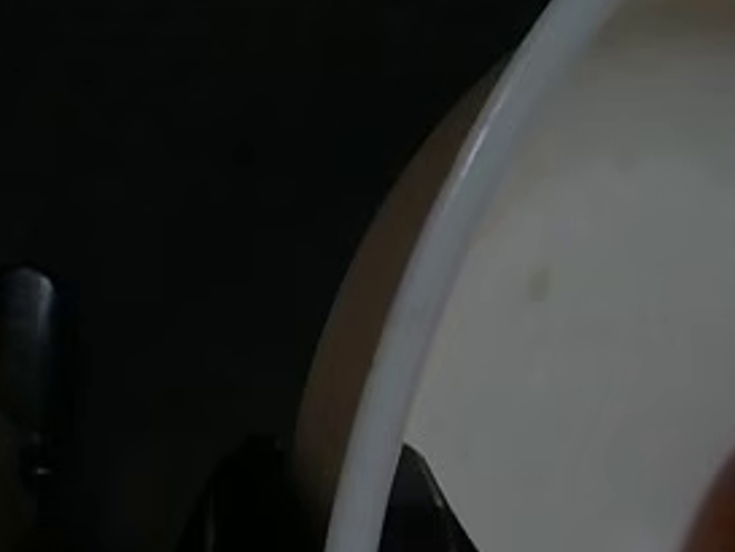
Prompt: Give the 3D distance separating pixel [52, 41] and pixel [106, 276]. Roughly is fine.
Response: 14 centimetres

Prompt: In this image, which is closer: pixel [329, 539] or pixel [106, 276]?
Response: Pixel [329, 539]

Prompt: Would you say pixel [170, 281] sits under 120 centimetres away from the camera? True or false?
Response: True

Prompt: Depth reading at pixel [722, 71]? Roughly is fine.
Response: 13 centimetres

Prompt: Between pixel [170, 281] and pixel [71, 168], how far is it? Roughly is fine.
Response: 8 centimetres

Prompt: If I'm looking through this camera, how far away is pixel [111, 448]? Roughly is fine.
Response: 60 centimetres

